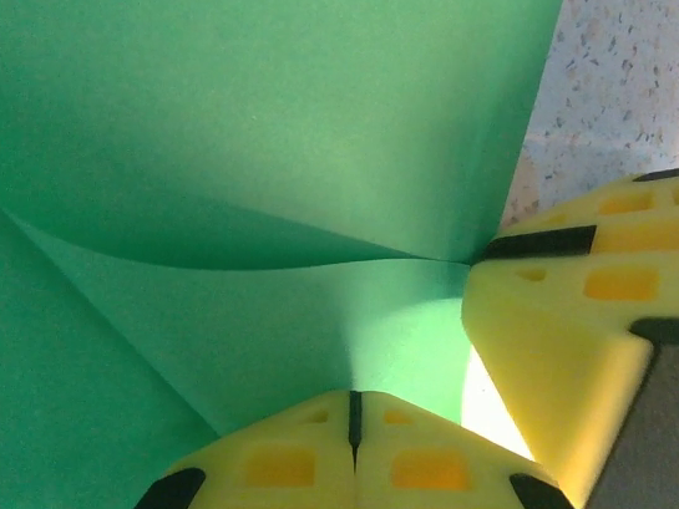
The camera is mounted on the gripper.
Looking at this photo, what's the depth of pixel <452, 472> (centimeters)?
6.9 cm

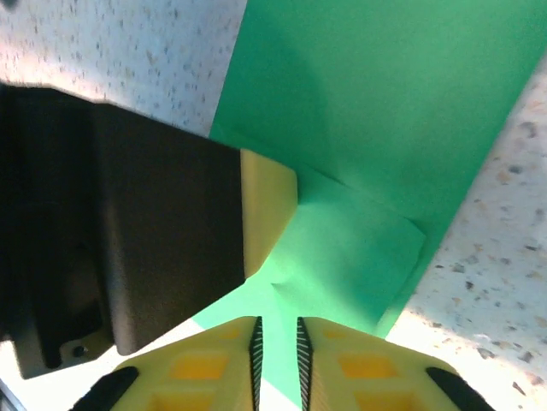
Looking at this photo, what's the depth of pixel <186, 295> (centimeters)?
8.1 cm

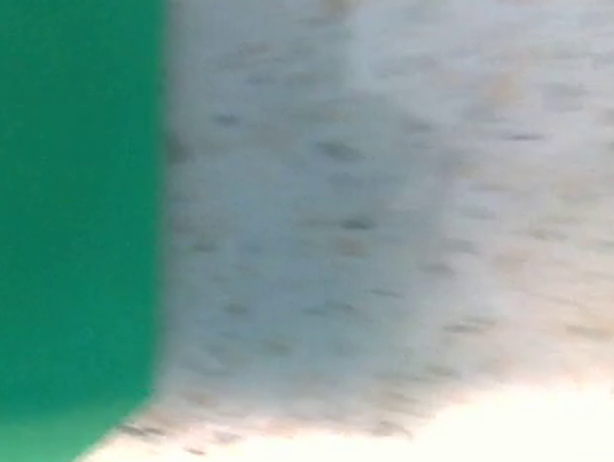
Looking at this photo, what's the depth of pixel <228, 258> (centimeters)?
11.0 cm

